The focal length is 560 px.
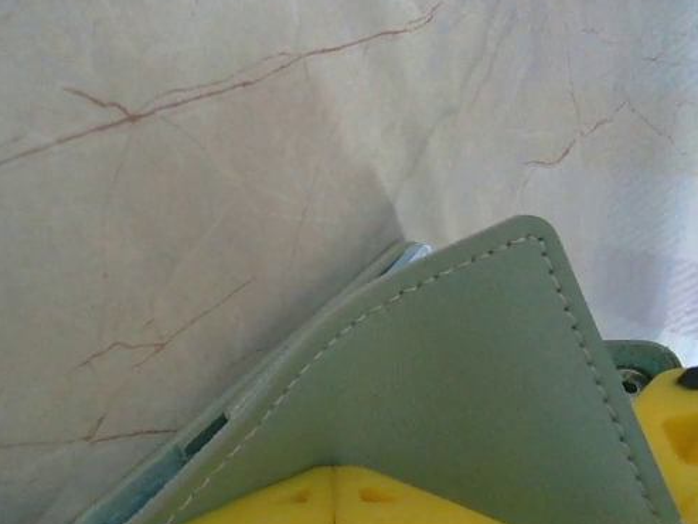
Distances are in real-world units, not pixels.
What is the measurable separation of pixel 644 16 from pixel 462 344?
6.01 inches

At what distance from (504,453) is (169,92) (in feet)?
0.231

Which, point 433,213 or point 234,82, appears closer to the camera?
point 234,82

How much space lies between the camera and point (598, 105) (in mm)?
168

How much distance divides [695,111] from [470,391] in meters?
0.232

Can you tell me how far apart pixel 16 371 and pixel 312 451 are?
39 millimetres

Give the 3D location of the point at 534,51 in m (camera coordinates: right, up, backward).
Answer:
(0.043, 0.048, -0.132)

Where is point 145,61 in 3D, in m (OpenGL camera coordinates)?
(-0.023, 0.023, -0.064)

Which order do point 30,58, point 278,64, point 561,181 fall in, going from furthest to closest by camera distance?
point 561,181
point 278,64
point 30,58

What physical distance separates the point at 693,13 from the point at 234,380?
228 millimetres

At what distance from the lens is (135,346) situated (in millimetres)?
70

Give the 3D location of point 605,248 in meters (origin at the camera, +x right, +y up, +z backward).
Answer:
(0.091, 0.005, -0.201)

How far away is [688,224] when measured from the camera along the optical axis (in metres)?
0.294

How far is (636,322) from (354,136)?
0.712 feet

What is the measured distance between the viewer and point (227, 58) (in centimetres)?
7.2

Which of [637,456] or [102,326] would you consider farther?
[637,456]

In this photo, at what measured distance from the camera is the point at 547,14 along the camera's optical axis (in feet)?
0.435

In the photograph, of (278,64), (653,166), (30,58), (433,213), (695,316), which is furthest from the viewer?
(695,316)

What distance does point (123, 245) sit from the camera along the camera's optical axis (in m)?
0.066

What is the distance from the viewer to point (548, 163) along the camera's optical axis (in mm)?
150

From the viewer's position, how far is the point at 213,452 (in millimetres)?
71

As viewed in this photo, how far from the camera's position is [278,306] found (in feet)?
0.286

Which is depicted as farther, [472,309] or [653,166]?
[653,166]
